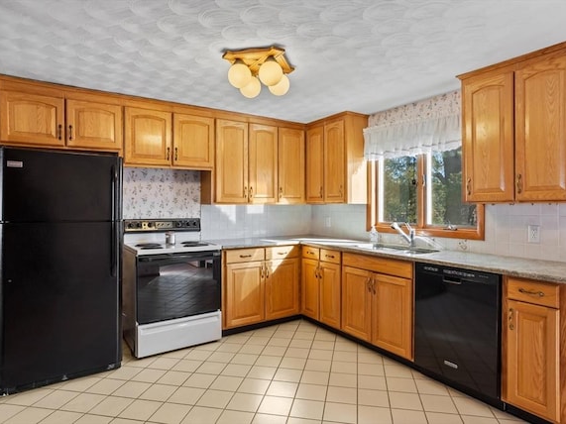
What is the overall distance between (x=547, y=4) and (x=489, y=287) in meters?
1.57

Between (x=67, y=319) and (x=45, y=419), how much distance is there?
679 millimetres

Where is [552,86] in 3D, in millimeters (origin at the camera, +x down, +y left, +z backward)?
(-775, -1666, -2197)

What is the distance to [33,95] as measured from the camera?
2.90 meters

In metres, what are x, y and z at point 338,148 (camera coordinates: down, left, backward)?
(-0.70, -0.61, -3.95)

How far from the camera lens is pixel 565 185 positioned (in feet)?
7.06

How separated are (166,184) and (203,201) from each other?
43 centimetres

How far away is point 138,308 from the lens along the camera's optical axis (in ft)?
10.1

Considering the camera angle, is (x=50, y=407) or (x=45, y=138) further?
(x=45, y=138)

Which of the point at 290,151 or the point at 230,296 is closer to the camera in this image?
the point at 230,296

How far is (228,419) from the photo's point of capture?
219 cm

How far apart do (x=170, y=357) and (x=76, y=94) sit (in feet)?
7.70

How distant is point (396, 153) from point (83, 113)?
9.38 feet

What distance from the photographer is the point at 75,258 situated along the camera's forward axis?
2721 mm

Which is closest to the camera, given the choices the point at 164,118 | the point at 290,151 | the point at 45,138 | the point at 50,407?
the point at 50,407

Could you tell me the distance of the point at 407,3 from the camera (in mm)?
1753

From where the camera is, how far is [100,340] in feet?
9.26

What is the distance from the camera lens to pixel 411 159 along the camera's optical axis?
11.8ft

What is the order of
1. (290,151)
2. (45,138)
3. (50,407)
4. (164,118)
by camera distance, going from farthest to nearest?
(290,151), (164,118), (45,138), (50,407)

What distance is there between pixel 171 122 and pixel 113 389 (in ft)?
7.62

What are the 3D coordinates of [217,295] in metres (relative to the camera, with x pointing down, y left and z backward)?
(0.80, 0.62, -3.47)

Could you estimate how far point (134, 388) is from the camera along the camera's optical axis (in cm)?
258
